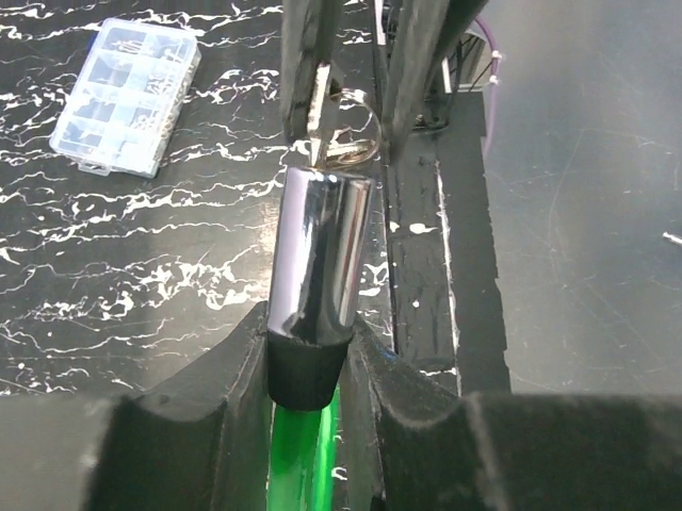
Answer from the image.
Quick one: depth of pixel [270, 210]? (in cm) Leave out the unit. 56.7
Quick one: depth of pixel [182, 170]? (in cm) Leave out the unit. 58.6
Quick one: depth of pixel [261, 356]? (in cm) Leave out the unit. 10.3
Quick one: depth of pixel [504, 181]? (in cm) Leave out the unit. 56.6
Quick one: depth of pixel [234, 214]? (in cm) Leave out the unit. 56.7
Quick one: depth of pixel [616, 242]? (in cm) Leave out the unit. 54.1
